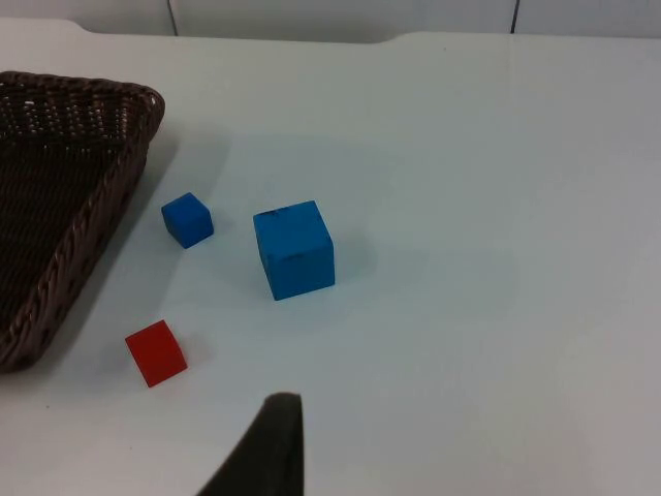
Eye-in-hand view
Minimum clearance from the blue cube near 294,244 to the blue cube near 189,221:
5.4 cm
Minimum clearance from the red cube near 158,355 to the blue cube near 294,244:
7.8 cm
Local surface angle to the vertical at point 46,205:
89°
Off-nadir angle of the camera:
42°
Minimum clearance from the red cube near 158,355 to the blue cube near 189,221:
9.4 cm
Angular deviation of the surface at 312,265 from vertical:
2°
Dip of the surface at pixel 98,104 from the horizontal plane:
72°
